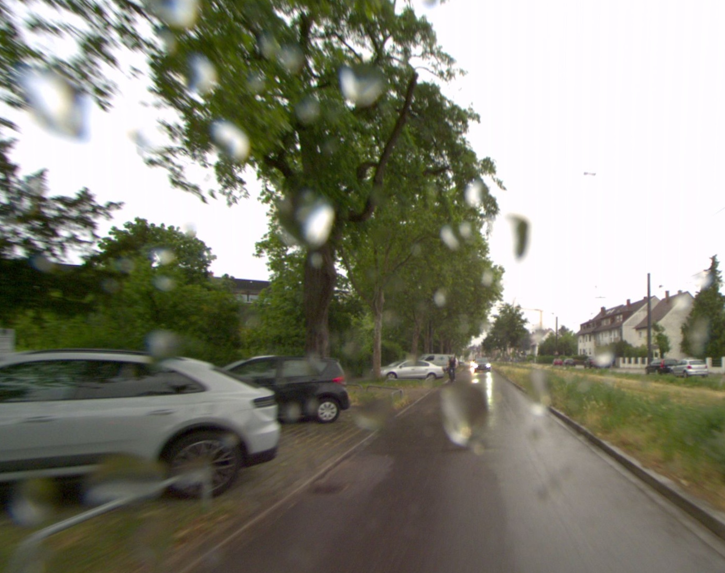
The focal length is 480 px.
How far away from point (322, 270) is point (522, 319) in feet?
99.1

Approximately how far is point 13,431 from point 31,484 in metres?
0.52

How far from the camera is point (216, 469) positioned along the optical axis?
5620mm

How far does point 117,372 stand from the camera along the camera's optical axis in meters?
5.79

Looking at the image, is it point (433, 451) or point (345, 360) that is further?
point (345, 360)

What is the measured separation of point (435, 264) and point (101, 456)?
72.5ft

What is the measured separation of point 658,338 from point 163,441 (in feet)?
189

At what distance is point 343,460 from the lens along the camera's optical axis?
26.5 ft

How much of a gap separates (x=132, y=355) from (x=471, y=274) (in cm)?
2556

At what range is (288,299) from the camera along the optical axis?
29.1 m

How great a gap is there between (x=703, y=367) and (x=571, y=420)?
28.6 m

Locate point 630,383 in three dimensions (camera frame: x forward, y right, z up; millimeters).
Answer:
(24622, 15539, -5386)

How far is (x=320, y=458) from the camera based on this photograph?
327 inches

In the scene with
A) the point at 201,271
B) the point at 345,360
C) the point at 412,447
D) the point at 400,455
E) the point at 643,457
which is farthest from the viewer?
the point at 201,271

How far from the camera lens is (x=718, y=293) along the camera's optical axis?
36.9 metres

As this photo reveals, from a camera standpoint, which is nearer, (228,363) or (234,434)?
(234,434)

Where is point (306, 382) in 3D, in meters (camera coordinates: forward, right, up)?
(11.38, -1.16, -2.21)

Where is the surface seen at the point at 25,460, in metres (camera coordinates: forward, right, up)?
(5.15, -3.03, -1.67)

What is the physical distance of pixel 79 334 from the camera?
14.9 meters

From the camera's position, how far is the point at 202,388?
19.6ft

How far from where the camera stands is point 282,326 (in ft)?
92.2

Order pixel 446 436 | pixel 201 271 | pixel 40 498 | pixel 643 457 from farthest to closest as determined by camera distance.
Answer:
pixel 201 271 > pixel 446 436 > pixel 643 457 > pixel 40 498

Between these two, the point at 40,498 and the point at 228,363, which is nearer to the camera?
the point at 40,498
